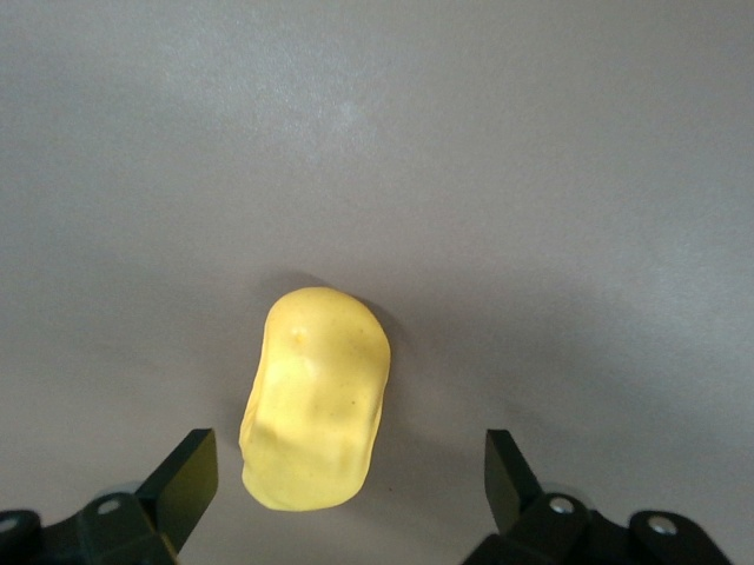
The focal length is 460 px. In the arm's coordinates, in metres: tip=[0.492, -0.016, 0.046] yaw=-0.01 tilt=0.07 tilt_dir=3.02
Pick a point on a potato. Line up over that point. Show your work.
Potato: at (310, 424)
Spot straight below the gripper: (352, 457)
Gap right in the picture ≈ -0.014 m
Gap up in the picture ≈ 0.015 m
Picture right, in the arm's axes = (cos(yaw), sin(yaw)) = (cos(-0.01), sin(-0.01)) = (1.000, -0.010)
Picture up, in the arm's axes = (-sin(yaw), cos(yaw)) = (0.010, 1.000)
Move = gap right × picture right + gap up × picture up = -0.014 × (1.000, -0.010) + 0.015 × (0.010, 1.000) = (-0.014, 0.015) m
New position = tip + move = (0.492, -0.016) + (-0.014, 0.015) = (0.478, -0.001) m
Length of the move = √((-0.014)² + 0.015²) = 0.021 m
Lined up before the move (within 0.02 m)? 0.021 ≥ 0.02, so no
